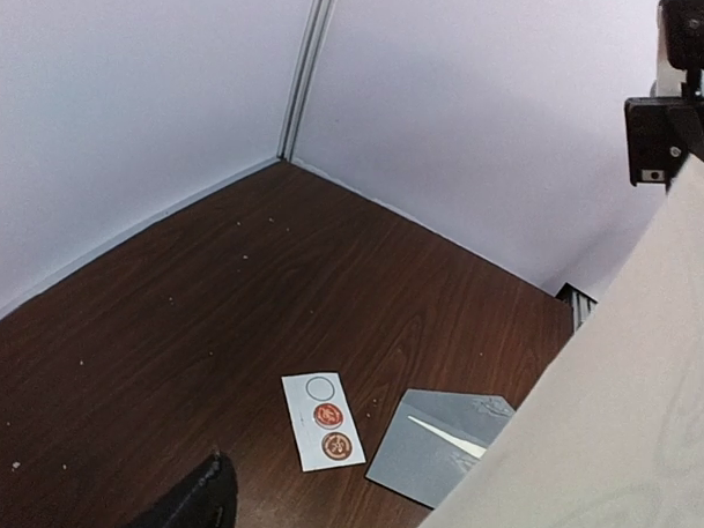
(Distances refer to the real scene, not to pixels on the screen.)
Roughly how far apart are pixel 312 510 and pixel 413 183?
662mm

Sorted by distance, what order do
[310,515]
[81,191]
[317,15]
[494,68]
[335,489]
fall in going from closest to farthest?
[310,515] → [335,489] → [81,191] → [494,68] → [317,15]

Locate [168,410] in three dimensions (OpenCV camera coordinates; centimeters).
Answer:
(-18.8, 14.7, 34.9)

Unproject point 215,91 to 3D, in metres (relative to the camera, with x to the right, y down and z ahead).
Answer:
(-0.231, -0.291, 0.589)

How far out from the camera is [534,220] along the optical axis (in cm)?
72.6

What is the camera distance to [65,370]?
1.108 feet

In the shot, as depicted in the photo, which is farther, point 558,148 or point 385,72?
point 385,72

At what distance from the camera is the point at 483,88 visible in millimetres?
654

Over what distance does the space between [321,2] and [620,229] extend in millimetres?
757

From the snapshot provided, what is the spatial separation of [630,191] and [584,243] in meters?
0.146

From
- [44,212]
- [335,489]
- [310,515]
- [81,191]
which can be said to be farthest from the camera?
[81,191]

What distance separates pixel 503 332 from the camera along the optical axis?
58.8 cm

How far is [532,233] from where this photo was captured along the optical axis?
29.15 inches

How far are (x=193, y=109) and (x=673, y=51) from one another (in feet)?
2.035

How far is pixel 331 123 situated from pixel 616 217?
63.4cm

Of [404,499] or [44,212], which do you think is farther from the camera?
[44,212]

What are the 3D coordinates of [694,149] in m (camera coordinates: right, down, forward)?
(0.184, -0.064, 0.148)

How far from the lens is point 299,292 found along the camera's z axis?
537mm

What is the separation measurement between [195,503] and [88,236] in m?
0.545

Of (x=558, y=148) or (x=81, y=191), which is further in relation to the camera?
(x=558, y=148)

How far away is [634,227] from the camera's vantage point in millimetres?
630

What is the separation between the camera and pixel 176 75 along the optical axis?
19.45 inches

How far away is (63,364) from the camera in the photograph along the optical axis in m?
0.342
